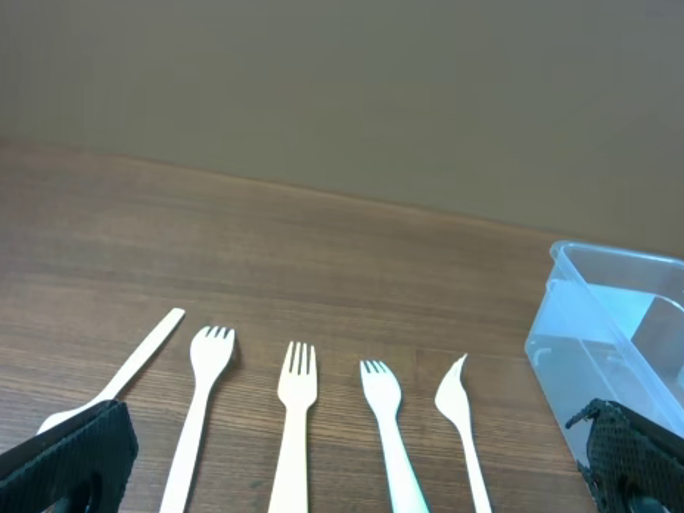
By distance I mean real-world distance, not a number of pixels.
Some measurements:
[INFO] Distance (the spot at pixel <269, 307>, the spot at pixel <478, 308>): 19.7 centimeters.
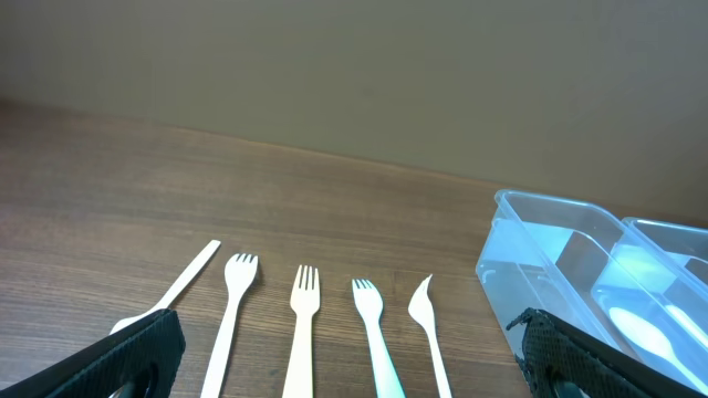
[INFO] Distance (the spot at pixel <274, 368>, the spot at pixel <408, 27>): 47.3 centimeters.
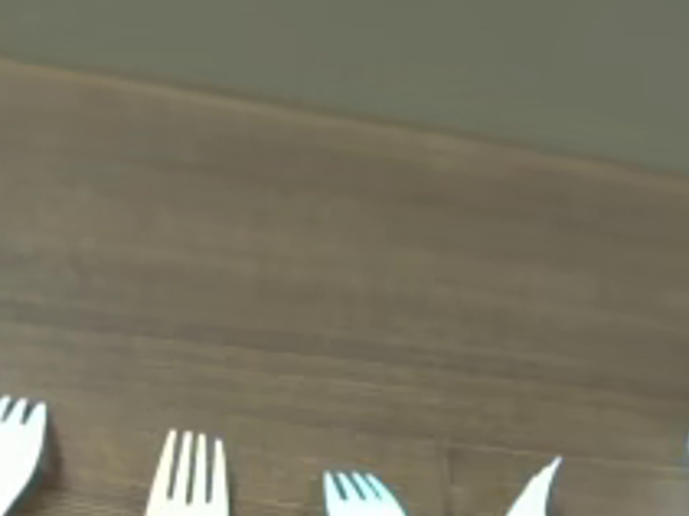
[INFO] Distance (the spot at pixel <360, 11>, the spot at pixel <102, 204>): 19.7 centimeters.
